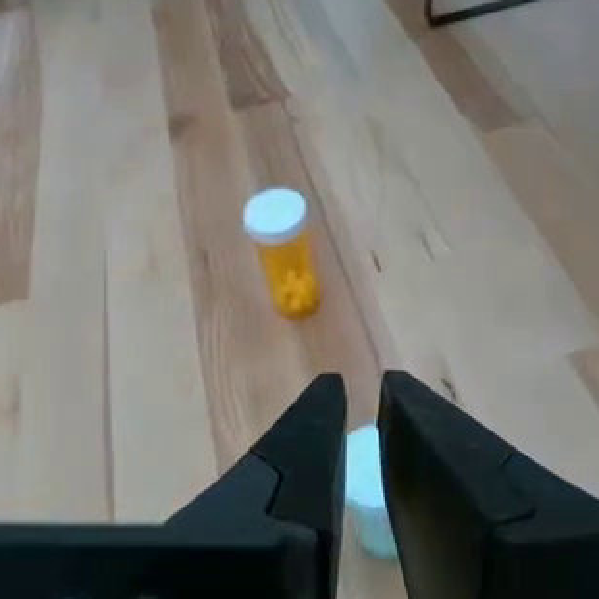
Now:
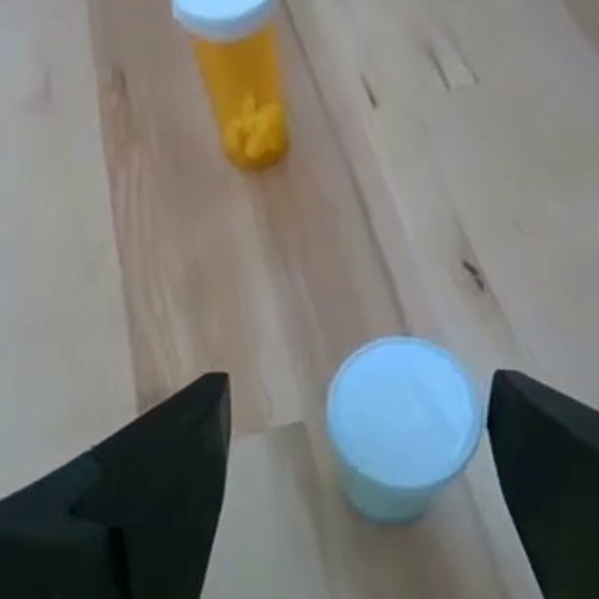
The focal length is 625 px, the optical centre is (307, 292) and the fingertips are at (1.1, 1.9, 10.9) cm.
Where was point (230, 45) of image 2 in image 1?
[278, 246]
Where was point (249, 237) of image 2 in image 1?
[293, 365]
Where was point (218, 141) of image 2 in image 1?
[271, 301]
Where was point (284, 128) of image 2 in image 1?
[315, 292]
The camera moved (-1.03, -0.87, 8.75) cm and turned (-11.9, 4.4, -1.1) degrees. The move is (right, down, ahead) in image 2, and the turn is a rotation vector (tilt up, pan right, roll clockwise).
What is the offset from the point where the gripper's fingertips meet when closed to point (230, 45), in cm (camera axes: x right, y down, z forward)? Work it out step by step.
In image 1: (278, 246)
Lens distortion: small
With the camera's turn undone = (278, 246) rotated by (11.9, -4.4, 1.1) degrees = (230, 110)
Parallax in y = 110 - 45 = 65 px
Pixels from centre = 110 - 292 = -182 px
Depth = (focal length * move down - pixels from centre * move ahead) / parallax = (625 * (-0.87) - (-182) * 8.75) / 65 = (-543.75 - (-1592.5)) / 65 = 1048.75 / 65 = 16.1 cm
Right of the camera = (x - centre x) * depth / focal length = (230 - 307) * 16.1 / 625 = -2.0 cm
Down from the camera = (y - centre y) * depth / focal length = (45 - 292) * 16.1 / 625 = -6.4 cm
From the fingertips = (right, down, depth) - fingertips = (-2.0, -6.4, 16.1) - (1.1, 1.9, 10.9) = (-3.1, -8.3, 5.2) cm
Between the fingers? no
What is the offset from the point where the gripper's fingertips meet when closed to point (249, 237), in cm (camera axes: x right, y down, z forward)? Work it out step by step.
In image 1: (293, 365)
Lens distortion: small
With the camera's turn undone = (293, 365) rotated by (11.9, -4.4, 1.1) degrees = (245, 234)
Parallax in x = 245 - 249 = -4 px, too small to triangulate
Estimated depth ≈ 19.4 cm
Right of the camera = (x - centre x) * depth / focal length = (249 - 307) * 19.4 / 625 = -1.8 cm
Down from the camera = (y - centre y) * depth / focal length = (237 - 292) * 19.4 / 625 = -1.7 cm
From the fingertips = (right, down, depth) - fingertips = (-1.8, -1.7, 19.4) - (1.1, 1.9, 10.9) = (-2.9, -3.6, 8.5) cm
Between the fingers? no
